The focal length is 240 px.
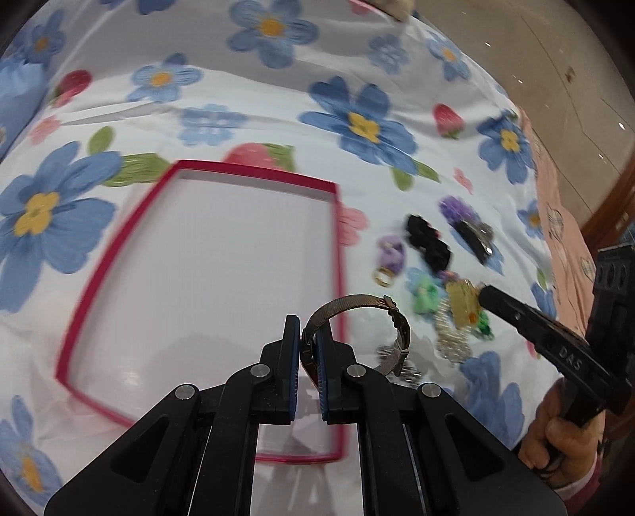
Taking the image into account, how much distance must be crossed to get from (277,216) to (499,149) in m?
0.736

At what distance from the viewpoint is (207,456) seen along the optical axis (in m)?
0.042

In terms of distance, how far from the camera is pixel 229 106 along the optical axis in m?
0.356

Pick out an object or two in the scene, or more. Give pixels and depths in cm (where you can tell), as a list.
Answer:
- metal mesh-band watch (359, 303)
- red-rimmed white tray (339, 246): 23.3 cm
- silver chain (405, 369)

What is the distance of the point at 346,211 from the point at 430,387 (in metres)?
0.266

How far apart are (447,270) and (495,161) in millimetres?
555

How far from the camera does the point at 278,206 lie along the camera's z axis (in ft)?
0.942

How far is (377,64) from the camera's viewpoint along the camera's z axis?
412mm

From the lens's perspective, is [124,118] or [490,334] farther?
[124,118]

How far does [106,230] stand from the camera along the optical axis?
197 millimetres

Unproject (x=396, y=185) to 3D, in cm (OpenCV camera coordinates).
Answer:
(15.2, -12.8, 38.0)

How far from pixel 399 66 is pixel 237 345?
2.127 feet

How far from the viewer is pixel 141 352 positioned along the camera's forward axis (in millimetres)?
152

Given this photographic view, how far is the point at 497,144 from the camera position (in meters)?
0.519

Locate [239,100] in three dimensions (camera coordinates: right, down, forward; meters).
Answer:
(-0.122, -0.295, 0.367)

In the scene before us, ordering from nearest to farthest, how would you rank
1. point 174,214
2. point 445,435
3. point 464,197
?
point 445,435
point 174,214
point 464,197

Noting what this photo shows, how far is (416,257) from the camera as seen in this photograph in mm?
299

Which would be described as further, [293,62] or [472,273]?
[293,62]
